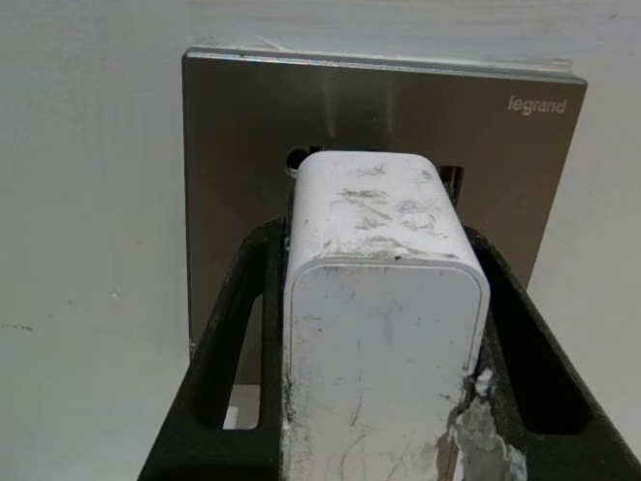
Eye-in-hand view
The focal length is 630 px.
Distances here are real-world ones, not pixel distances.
Operator: How far from the point at (x=224, y=194) is the point at (x=176, y=182)?
Robot: 14 mm
Operator: The point at (x=485, y=14) is how far from the camera?
Robot: 135 mm
Operator: Please identify which of the point at (x=575, y=284) and the point at (x=224, y=194) is nearest the camera.
Robot: The point at (x=224, y=194)
Operator: How far does the point at (x=496, y=105) lie from the point of view of this shot?
Robot: 137 mm
Operator: Can you tell how far the point at (x=176, y=182) is from the camera?
Robot: 149 mm
